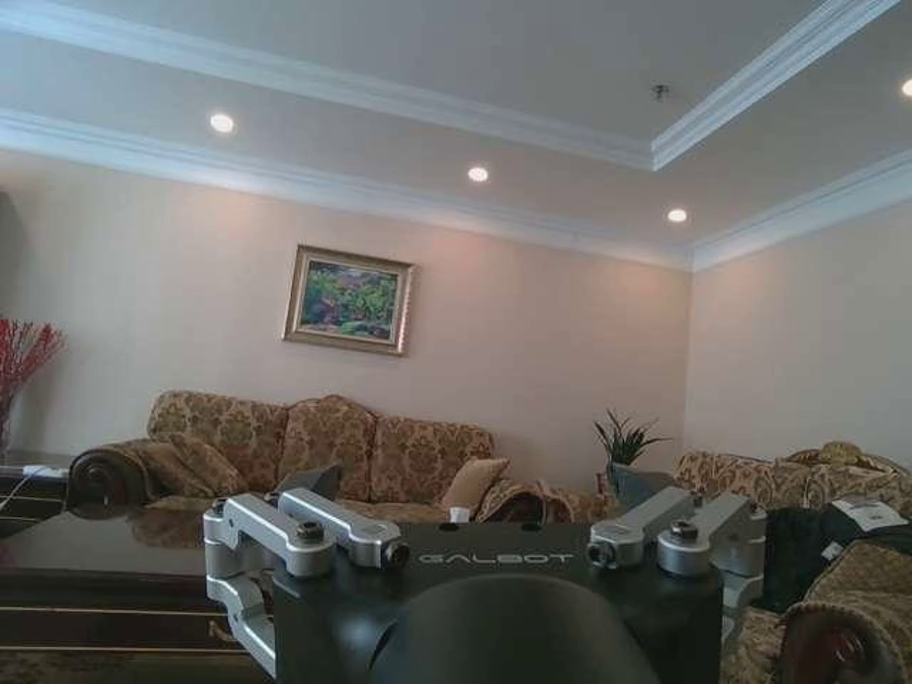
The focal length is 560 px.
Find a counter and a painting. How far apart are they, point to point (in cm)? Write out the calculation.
Counter: pixel (86, 572), depth ≈ 134.7 cm
Painting: pixel (349, 299), depth ≈ 363.1 cm
Gap across the image ≈ 89.3 cm
Depth gap = 363.1 − 134.7 = 228.4 cm
Total distance = √(gap across the image² + depth gap²) = √(89.3² + 228.4²) = 245.2 cm
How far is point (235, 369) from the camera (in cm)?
344.2
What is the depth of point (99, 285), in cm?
330.9
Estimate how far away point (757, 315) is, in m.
3.55
